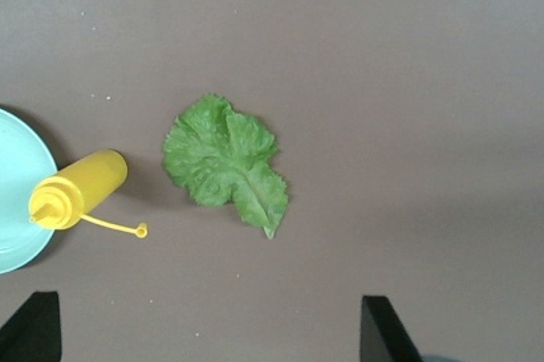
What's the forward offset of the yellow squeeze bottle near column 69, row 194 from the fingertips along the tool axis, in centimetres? 27.1
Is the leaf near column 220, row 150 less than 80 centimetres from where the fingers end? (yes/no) yes
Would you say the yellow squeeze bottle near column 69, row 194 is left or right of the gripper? left
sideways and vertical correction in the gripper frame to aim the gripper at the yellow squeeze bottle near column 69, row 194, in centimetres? left by 13.9, down by 3.4
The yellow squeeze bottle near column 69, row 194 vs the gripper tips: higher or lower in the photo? higher
